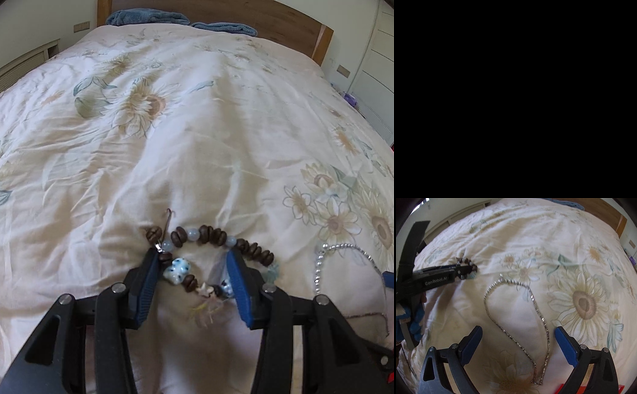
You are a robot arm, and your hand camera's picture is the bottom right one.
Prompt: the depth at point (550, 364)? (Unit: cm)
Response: Approximately 9.5 cm.

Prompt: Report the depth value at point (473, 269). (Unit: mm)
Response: 155 mm from the camera.

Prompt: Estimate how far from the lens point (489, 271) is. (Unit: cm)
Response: I'd estimate 15.6 cm.

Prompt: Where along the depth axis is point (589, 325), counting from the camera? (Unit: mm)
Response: I'd say 106 mm.

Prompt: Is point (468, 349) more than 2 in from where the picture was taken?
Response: Yes.

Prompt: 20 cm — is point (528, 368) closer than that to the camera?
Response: Yes.

